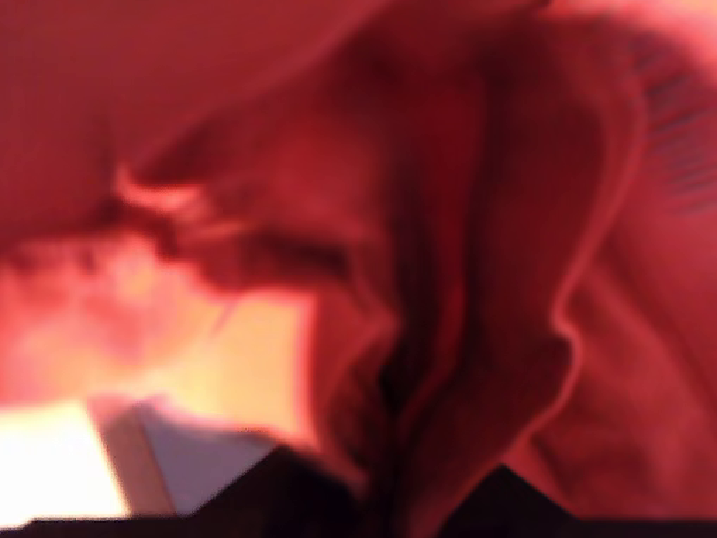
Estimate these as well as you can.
How far back from the lens is the spot at pixel (640, 475)? 14.0 cm
Judging from the image, how far is the spot at pixel (345, 79) from the spot at pixel (588, 435)? 9.6 cm
is the camera less than 35 cm away from the spot at pixel (345, 79) yes
20 cm — is the spot at pixel (602, 303) closer than that to the camera? yes
